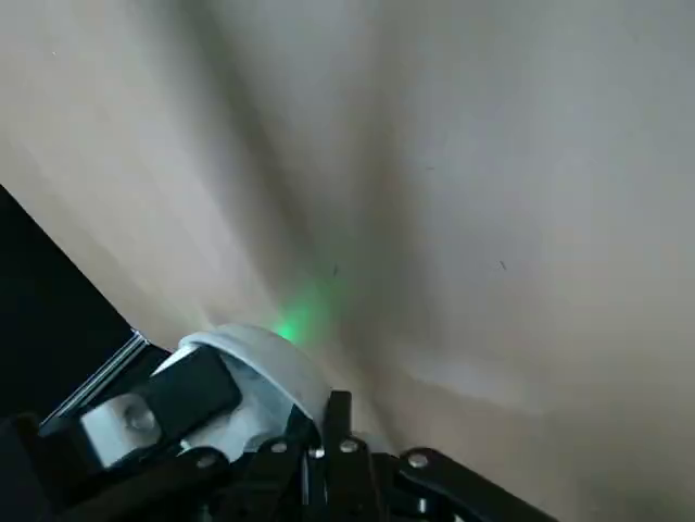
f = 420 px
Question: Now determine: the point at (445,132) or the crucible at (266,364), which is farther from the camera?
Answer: The point at (445,132), I'd say.

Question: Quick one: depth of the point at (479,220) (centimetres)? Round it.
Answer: Roughly 34 cm from the viewpoint.

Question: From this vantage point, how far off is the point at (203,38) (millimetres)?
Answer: Close to 362 mm.

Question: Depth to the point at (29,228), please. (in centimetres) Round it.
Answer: Approximately 116 cm.

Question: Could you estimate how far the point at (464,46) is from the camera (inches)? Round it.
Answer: Maybe 10 in.

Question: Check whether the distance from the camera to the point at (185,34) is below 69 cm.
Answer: yep

